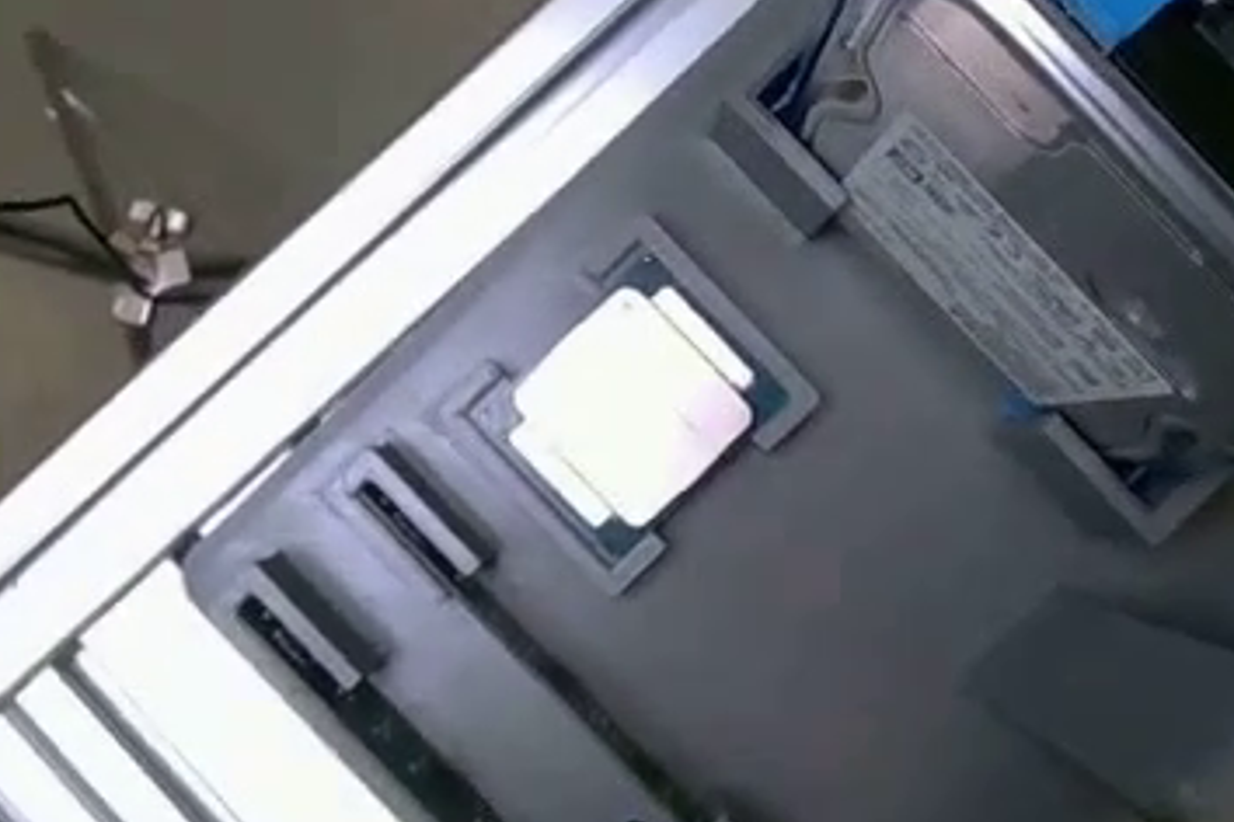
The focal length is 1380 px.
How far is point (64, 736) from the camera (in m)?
0.328
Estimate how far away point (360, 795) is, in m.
0.323
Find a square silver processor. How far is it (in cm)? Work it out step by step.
Position in the image: (636, 405)
Endpoints: (553, 488), (713, 328)
Size in the image = √((713 − 553)² + (488 − 328)²) = 226 px
True size ≈ 4.9 cm
Depth = focal length × true size ÷ size in the image = 1380 × 4.9 ÷ 226 = 29.9 cm
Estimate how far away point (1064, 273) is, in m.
0.212
